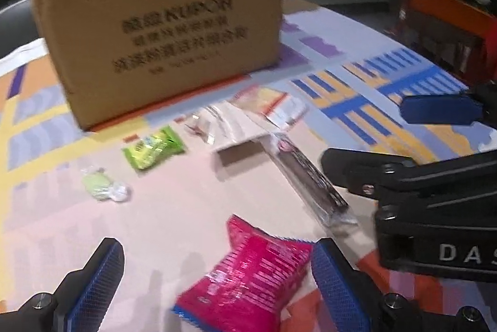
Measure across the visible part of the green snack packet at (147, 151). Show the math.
True span ≈ 4.5 cm
Endpoints: (129, 161), (178, 137)
Span in pixels = √((178 − 129)² + (161 − 137)²) = 55 px
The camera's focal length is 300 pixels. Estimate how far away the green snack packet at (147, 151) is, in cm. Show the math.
Distance = focal length × true span / span in pixels = 300 × 4.5 / 55 = 24.5 cm
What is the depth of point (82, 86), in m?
0.238
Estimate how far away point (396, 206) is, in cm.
7.0
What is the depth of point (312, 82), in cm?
30.0
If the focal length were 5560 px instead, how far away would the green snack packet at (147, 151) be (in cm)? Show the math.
Distance = focal length × true span / span in pixels = 5560 × 4.5 / 55 = 454.9 cm
